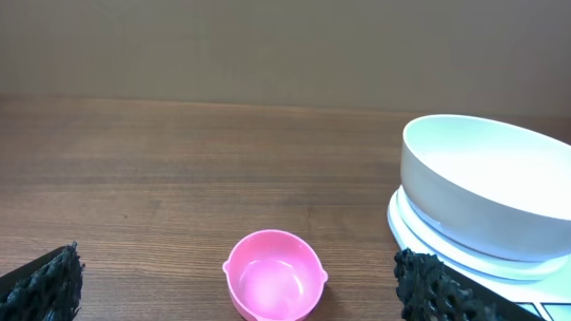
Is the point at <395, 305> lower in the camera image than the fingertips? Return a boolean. True
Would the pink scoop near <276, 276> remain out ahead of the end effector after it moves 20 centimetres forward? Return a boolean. False
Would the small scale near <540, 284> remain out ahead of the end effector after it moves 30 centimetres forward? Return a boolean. False
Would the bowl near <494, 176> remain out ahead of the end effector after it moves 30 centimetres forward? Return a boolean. False
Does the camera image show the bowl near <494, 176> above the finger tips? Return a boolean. True
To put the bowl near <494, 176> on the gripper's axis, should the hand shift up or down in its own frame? Down
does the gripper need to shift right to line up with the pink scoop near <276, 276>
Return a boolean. True
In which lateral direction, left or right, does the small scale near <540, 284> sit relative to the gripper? right
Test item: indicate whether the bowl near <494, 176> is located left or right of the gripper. right
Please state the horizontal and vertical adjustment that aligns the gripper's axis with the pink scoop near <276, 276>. Right by 2.4 centimetres; down by 15.0 centimetres
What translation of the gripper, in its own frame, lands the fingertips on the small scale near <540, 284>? Right by 23.7 centimetres; down by 14.9 centimetres; forward by 12.7 centimetres
